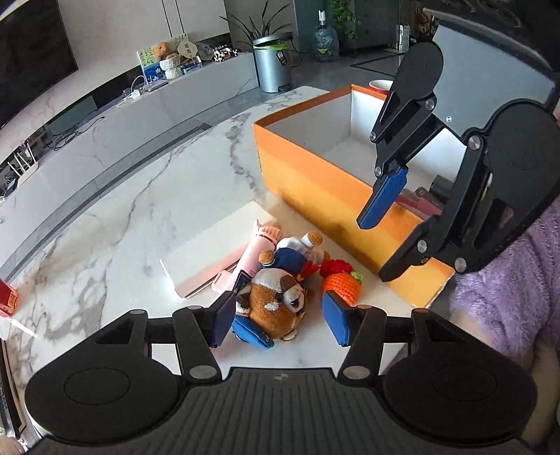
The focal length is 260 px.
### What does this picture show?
A black gripper is held over a marble-look counter with a brown and blue plush toy, a small orange item with a green top, and an open orange box with a white interior.

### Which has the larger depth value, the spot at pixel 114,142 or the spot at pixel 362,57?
The spot at pixel 362,57

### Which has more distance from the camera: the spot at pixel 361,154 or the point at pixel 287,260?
The spot at pixel 361,154

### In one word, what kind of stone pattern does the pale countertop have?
Marble

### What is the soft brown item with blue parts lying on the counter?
A plush toy

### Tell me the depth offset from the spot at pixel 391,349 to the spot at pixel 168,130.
About 126 centimetres

